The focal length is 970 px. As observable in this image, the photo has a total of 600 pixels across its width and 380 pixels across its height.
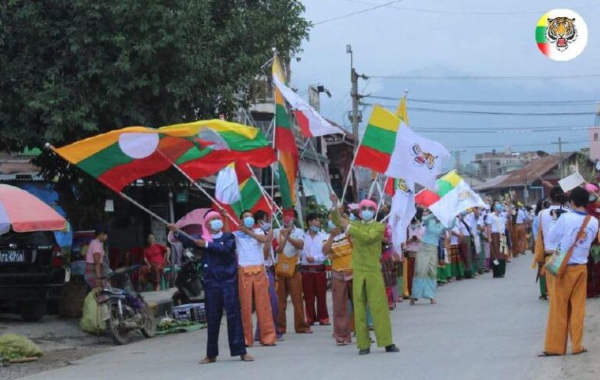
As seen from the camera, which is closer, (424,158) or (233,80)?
(424,158)

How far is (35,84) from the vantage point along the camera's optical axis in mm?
15719

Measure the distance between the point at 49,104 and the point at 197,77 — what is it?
246 cm

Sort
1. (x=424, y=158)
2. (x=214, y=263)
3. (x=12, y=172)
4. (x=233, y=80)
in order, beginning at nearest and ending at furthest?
1. (x=214, y=263)
2. (x=424, y=158)
3. (x=233, y=80)
4. (x=12, y=172)

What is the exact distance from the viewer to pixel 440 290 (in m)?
22.4

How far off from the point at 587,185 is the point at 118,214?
46.8 feet

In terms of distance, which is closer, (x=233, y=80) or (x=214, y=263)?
(x=214, y=263)

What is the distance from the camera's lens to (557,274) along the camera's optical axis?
10.4 m

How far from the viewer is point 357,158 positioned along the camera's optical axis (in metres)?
13.9

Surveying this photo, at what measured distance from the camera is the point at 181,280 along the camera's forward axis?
18.2 meters

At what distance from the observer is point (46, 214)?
14.3 meters

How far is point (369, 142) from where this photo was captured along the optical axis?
45.3 ft

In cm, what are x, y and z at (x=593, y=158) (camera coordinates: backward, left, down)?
(-6538, -1982, -216)

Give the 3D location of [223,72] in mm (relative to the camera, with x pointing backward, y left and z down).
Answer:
(-16781, 1334, -2046)

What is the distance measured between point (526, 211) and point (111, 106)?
1153 inches

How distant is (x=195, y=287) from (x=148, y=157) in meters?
5.86

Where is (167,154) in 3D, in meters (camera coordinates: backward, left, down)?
(-13.06, 1.79, -0.49)

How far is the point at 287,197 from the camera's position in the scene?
1430cm

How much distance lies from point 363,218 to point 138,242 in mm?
16040

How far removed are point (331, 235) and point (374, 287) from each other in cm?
98

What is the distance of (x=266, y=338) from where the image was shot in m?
13.3

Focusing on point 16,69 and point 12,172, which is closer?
point 16,69

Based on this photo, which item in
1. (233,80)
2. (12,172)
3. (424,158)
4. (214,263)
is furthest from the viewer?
(12,172)
